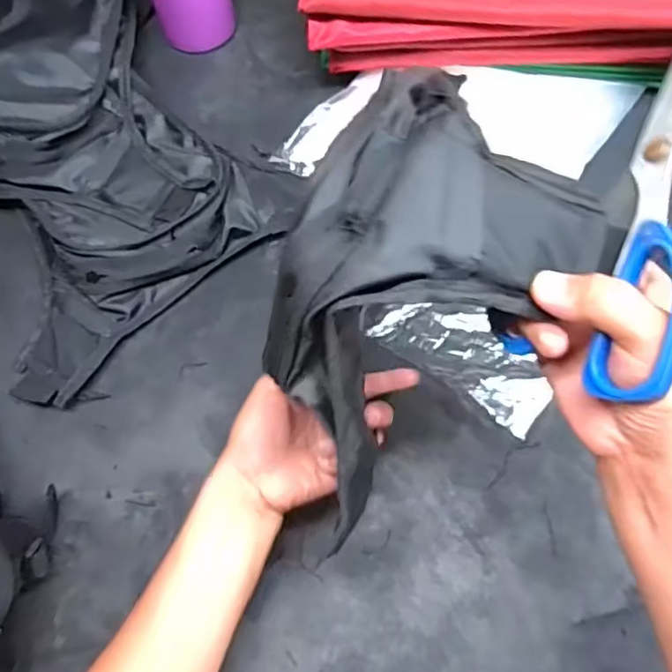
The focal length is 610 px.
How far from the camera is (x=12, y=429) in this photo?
485 mm

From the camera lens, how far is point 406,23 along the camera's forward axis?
536 mm

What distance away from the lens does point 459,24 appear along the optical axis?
0.54 m

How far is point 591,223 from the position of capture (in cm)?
27.9

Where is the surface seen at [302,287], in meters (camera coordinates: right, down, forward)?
(-0.016, -0.022, 0.281)

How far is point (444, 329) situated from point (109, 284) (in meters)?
0.28

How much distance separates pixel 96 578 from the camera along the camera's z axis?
1.450 feet

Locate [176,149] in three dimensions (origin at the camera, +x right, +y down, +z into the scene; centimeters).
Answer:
(-14.7, -17.2, 56.2)

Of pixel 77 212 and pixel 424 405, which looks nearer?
pixel 424 405

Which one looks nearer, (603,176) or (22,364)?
(22,364)

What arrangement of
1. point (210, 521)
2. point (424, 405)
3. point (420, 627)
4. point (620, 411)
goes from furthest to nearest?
1. point (424, 405)
2. point (420, 627)
3. point (210, 521)
4. point (620, 411)

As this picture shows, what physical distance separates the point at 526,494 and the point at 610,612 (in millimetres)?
93

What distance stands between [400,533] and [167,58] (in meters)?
0.54

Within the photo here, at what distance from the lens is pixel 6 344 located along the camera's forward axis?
0.52 m

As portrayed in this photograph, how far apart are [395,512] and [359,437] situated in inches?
5.60

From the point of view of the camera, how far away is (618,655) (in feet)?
1.36

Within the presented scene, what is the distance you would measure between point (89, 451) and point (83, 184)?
238 mm

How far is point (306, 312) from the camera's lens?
281 millimetres

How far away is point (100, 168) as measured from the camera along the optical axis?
55.3 cm

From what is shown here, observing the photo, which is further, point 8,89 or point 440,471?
point 8,89

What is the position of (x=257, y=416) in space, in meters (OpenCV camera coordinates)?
(-0.051, 0.052, 0.390)

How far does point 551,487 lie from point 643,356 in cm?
23.1

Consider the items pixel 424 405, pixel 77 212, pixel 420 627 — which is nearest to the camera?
pixel 420 627
